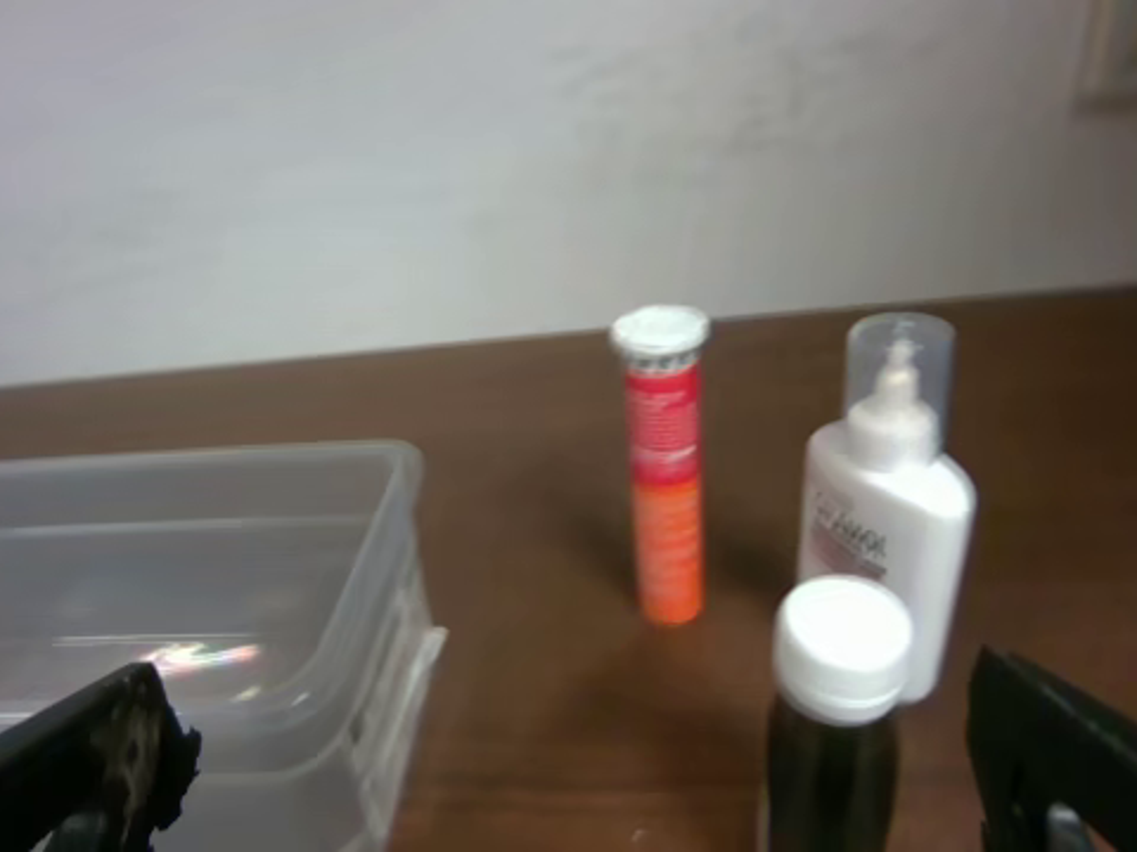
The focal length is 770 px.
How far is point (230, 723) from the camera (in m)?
0.20
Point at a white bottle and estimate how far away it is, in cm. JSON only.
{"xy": [889, 495], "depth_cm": 24.2}
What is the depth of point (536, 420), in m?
0.51
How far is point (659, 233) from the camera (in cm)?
58.8
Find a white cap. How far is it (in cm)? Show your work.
Position in the image: (842, 618)
Opposite edges: (843, 576), (843, 725)
Size in the image = 725 − 576 = 149 px
Actual size ≈ 3.4 cm
Distance = focal length × actual size ÷ size in the image = 770 × 3.4 ÷ 149 = 17.6 cm
